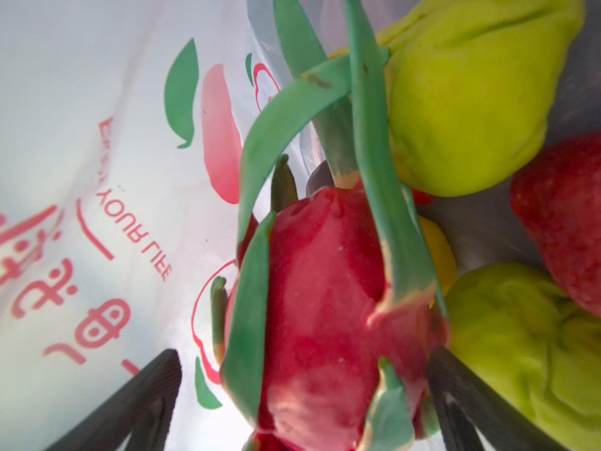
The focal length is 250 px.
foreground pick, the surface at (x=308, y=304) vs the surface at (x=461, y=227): the surface at (x=308, y=304)
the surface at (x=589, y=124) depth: 8.7cm
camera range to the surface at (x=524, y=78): 7.3cm
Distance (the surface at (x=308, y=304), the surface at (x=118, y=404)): 5.7cm
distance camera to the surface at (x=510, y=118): 7.7cm
